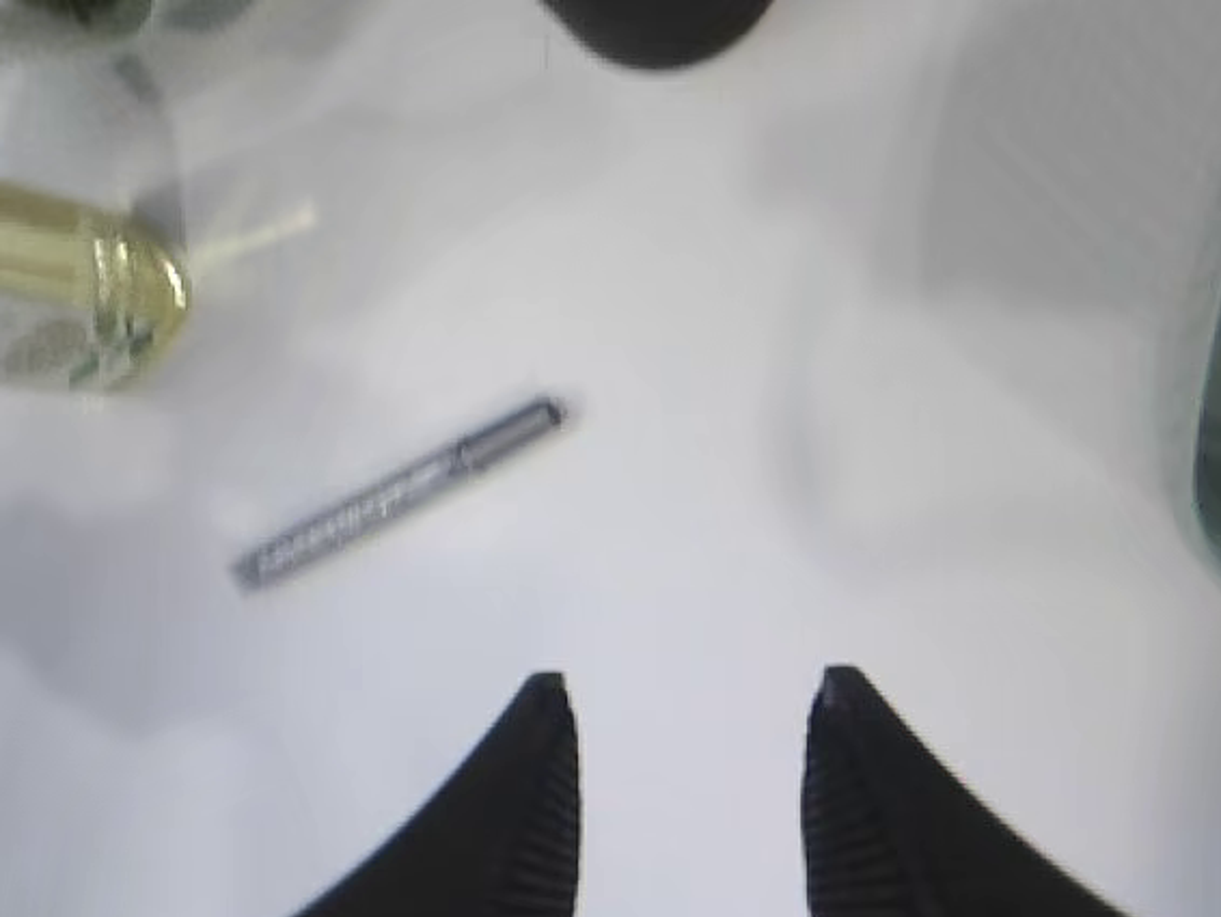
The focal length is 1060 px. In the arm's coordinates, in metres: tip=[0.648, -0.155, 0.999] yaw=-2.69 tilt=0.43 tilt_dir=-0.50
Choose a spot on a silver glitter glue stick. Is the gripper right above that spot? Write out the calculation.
Silver glitter glue stick: at (477, 452)
Where the gripper would land: (849, 508)
Offset right in the image ~ -0.119 m
Offset up in the image ~ 0.016 m
Image right, in the arm's axes = (cos(yaw), sin(yaw)) = (cos(-2.69), sin(-2.69)) = (-0.900, -0.436)
Image up, in the arm's axes = (-sin(yaw), cos(yaw)) = (0.436, -0.900)
Move = offset right * image right + offset up * image up = -0.119 * (-0.900, -0.436) + 0.016 * (0.436, -0.900) = (0.114, 0.037) m
Goal = tip + move = (0.648, -0.155) + (0.114, 0.037) = (0.762, -0.118) m
Distance to move = sqrt(0.114**2 + 0.037**2) = 0.120 m
Lined up (within 0.02 m)? 0.120 >= 0.02, so no
